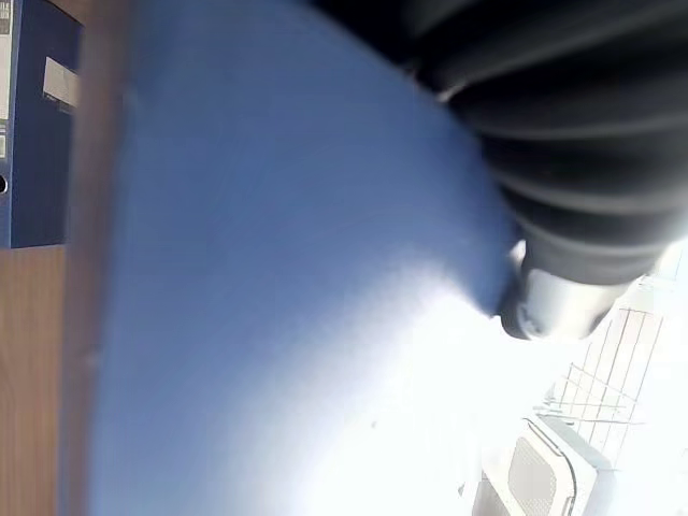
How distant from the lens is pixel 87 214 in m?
0.074

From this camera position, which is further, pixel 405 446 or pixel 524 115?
pixel 405 446

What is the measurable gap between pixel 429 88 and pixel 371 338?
67mm

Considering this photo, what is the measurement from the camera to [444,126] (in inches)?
3.42

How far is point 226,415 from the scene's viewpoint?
9.0 cm

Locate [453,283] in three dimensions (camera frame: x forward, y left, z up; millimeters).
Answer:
(105, -32, -2)

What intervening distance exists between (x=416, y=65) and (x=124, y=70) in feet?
0.232

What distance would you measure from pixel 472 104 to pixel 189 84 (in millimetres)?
63

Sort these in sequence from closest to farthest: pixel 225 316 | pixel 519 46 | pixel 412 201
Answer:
pixel 519 46 → pixel 412 201 → pixel 225 316

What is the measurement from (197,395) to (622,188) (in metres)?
0.130

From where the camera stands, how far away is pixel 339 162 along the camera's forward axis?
78 millimetres

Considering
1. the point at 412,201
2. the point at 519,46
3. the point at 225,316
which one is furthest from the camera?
the point at 225,316

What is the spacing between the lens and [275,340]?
9.8cm

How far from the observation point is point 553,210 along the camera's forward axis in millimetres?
90

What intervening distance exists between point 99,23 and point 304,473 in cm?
14.1

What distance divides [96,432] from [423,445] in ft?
0.335

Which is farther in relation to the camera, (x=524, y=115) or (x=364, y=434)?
(x=364, y=434)

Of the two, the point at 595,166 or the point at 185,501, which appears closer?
the point at 595,166

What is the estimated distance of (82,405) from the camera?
0.232 ft

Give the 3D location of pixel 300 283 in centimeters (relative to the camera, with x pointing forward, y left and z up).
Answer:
(9.6, 1.5, -0.2)

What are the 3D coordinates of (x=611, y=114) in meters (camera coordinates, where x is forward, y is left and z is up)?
(0.067, -0.051, 0.032)

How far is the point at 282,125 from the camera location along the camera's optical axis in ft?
0.228

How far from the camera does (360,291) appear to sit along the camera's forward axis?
9.3 cm
